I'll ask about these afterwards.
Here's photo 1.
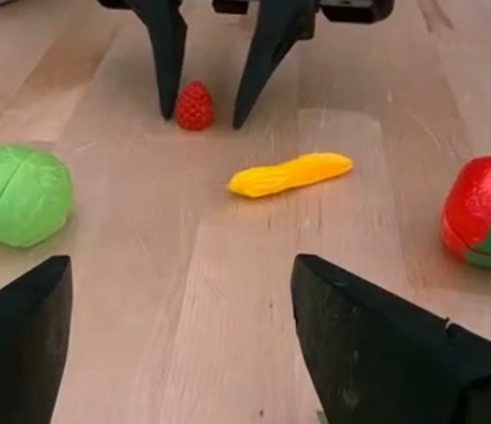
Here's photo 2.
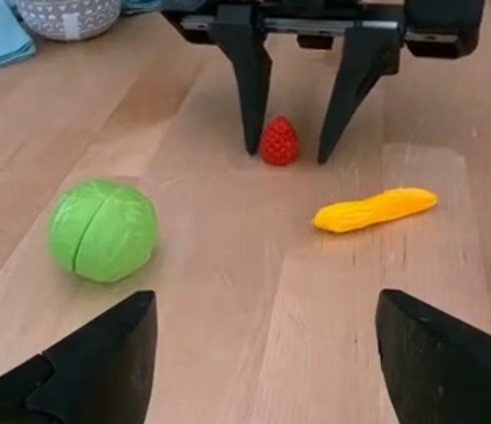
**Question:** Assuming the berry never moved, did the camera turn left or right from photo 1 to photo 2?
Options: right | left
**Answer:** left

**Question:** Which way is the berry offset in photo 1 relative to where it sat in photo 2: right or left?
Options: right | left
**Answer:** left

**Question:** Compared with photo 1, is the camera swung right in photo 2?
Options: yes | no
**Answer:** no

